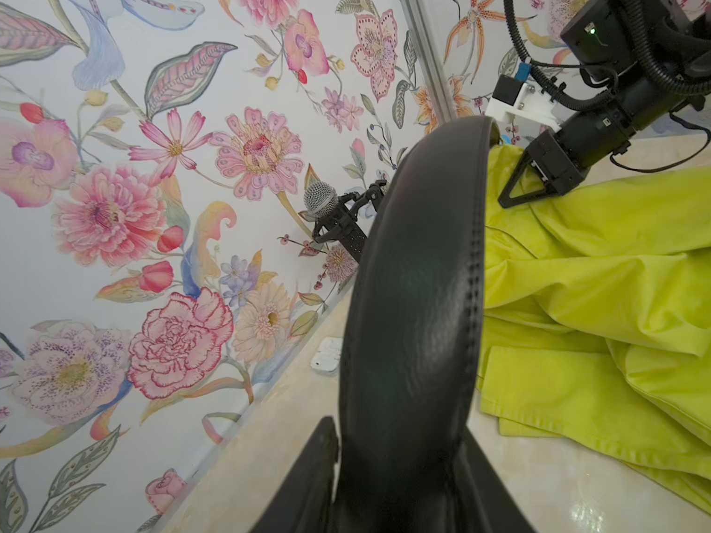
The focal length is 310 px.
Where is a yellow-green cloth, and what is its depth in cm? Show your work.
Pixel: (651, 275)
Edge pixels: (659, 483), (675, 172)
Size in the image = sqrt((675 - 659)**2 + (483 - 172)**2) = 311 px
Physical size ~ 28.2 cm
Depth = focal length * physical size / size in the image = 310 * 28.2 / 311 = 28.1 cm
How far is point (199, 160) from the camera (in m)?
0.46
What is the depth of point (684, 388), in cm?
27.3
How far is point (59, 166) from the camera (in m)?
0.36
